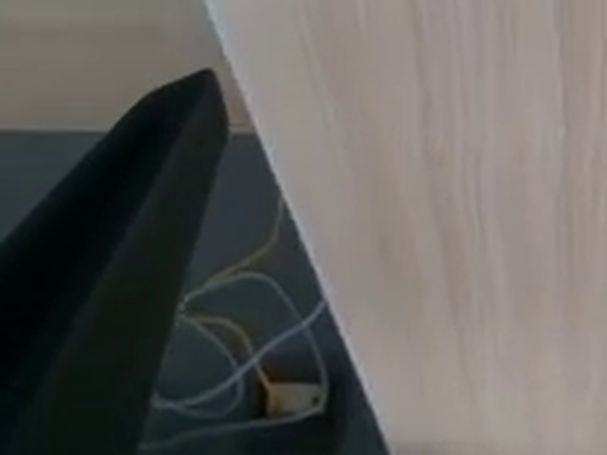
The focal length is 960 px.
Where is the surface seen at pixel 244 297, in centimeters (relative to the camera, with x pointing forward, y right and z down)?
(126.4, -6.6, 8.7)

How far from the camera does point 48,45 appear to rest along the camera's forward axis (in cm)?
131.4

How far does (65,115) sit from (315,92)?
98.0 cm

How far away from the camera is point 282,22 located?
0.485 m

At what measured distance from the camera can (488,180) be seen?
22.64 inches

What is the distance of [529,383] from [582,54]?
0.407 meters

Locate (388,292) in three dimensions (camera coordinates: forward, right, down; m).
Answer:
(0.696, 0.062, 0.046)

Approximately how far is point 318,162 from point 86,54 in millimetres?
805

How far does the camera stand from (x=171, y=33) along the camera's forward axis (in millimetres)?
1247

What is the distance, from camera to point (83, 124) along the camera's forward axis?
1457 mm

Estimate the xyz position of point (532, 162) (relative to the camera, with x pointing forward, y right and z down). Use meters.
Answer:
(0.558, 0.136, -0.038)

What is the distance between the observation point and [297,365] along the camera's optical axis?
47.67 inches

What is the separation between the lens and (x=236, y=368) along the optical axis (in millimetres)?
1230

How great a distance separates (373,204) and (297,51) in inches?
5.66

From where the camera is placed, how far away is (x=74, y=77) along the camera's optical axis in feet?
4.483

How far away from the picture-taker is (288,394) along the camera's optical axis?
3.918 ft
